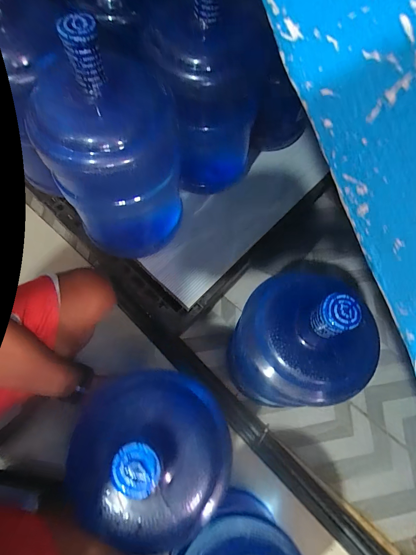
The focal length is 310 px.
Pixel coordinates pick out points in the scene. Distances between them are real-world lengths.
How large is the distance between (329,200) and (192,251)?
0.57 metres

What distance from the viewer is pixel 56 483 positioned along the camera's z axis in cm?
74.6

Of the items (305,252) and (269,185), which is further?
(305,252)

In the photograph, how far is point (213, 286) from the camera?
772 millimetres

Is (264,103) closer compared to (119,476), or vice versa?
(119,476)

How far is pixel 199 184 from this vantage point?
819 mm

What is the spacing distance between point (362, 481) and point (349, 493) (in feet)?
0.15

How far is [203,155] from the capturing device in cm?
75.0

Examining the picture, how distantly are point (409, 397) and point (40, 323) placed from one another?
942 millimetres

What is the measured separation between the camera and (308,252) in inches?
40.30

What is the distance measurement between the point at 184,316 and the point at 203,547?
433 millimetres

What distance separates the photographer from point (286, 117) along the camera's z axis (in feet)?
2.74

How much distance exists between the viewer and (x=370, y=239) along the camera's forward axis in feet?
0.35

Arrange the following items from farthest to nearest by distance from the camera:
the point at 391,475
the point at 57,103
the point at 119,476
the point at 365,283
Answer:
the point at 365,283 > the point at 391,475 > the point at 57,103 > the point at 119,476

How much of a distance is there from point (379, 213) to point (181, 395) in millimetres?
474

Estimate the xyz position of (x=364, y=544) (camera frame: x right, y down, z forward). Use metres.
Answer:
(0.357, 0.610, 0.699)

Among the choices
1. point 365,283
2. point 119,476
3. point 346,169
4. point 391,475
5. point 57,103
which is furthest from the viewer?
point 365,283

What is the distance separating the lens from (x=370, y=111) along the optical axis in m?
0.08

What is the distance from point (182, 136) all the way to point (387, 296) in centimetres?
64.9

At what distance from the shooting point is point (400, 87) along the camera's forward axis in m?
0.07

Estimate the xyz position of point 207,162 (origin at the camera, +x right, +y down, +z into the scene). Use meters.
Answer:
(-0.002, -0.293, 0.778)

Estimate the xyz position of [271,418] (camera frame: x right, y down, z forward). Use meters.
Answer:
(0.168, 0.375, 0.811)

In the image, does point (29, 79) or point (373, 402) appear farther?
point (373, 402)
